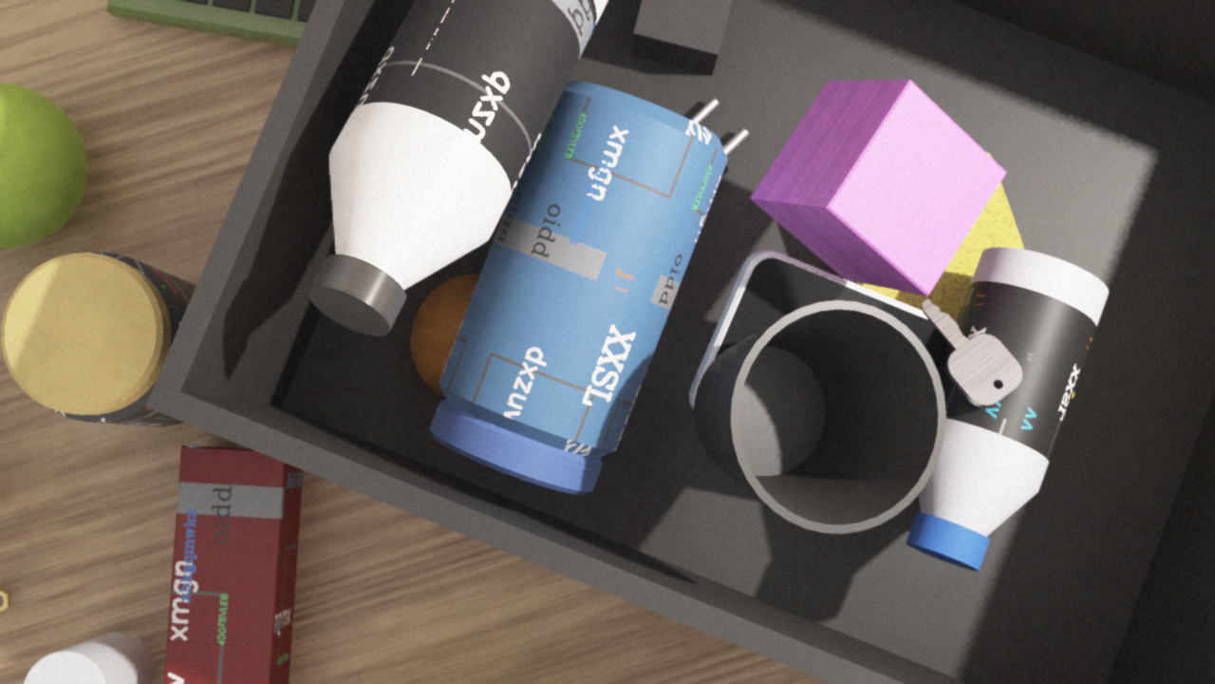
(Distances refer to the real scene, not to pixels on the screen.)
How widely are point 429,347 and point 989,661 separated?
281 millimetres

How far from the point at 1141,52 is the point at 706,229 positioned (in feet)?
0.67

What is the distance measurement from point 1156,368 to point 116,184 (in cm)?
47.3

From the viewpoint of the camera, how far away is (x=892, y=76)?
27.58 inches

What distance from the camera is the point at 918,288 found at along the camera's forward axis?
1.870 ft

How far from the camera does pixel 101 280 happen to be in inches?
22.83

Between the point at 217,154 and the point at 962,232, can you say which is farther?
the point at 217,154

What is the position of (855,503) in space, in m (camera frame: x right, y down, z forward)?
(0.090, 0.059, 0.562)

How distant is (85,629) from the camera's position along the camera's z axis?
0.68 m

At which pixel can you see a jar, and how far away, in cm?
[577, 288], 56.3 cm

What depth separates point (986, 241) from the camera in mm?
664

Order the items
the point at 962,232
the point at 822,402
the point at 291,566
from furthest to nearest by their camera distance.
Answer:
the point at 291,566 > the point at 822,402 > the point at 962,232

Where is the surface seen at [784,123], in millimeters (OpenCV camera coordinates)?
(80, -98, 699)

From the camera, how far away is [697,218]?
58.4 cm

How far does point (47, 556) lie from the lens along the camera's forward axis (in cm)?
68.6

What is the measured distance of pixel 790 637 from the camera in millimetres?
517

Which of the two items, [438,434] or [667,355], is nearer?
[438,434]

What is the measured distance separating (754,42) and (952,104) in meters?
0.09
